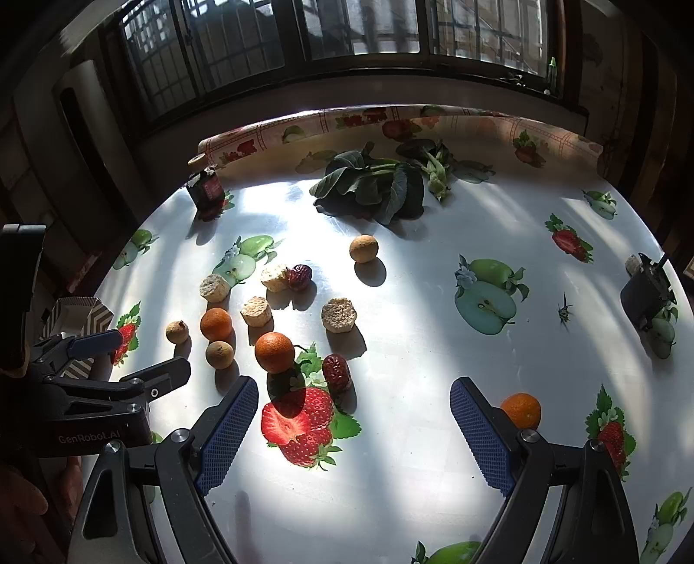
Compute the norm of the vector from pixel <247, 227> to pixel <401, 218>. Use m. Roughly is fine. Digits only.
0.20
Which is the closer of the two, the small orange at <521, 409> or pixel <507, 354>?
small orange at <521, 409>
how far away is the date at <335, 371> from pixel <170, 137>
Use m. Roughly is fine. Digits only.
1.86
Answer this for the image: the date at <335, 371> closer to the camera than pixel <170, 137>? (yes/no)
Yes.
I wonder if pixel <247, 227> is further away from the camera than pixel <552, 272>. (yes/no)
Yes.
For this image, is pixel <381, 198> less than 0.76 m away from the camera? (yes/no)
Yes.
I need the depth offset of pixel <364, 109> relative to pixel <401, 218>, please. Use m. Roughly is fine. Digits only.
0.06
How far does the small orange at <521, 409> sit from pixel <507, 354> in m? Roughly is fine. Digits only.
0.06
